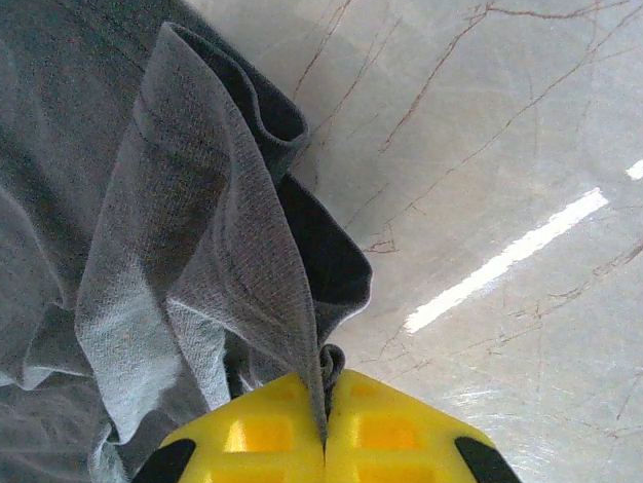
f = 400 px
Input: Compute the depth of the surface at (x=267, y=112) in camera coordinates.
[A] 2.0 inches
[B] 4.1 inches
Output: B
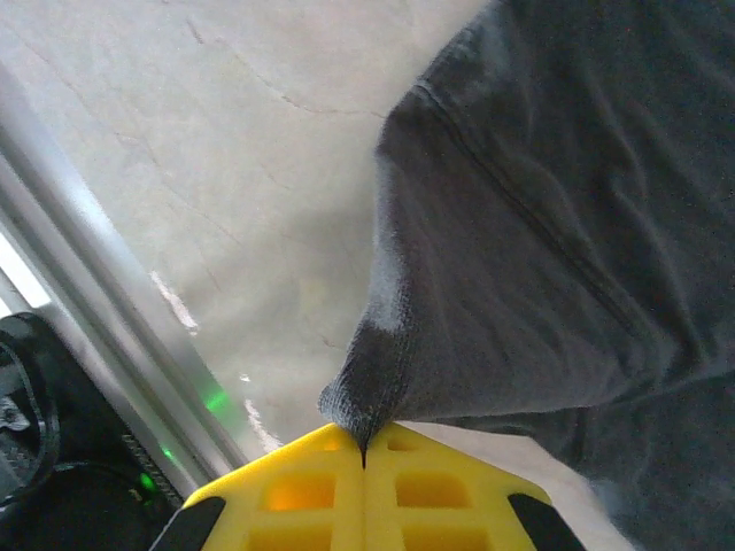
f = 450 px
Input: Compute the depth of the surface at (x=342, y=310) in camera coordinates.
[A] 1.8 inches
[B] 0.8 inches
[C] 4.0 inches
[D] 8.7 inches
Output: D
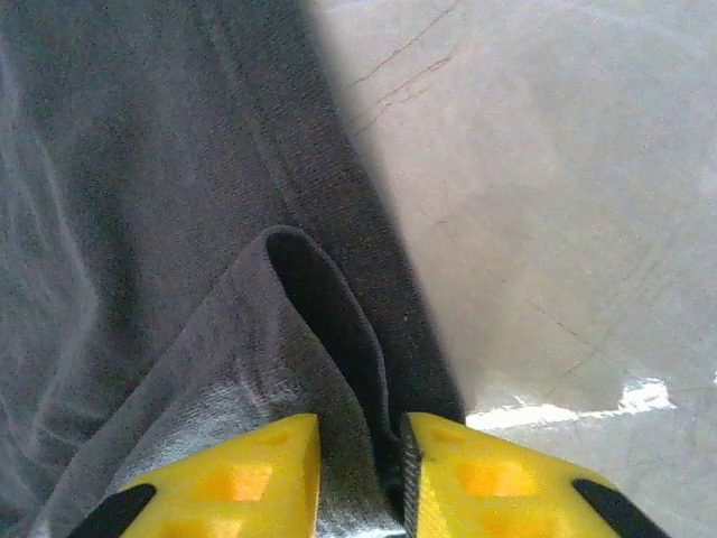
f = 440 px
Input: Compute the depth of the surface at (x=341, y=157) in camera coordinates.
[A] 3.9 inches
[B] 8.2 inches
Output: A
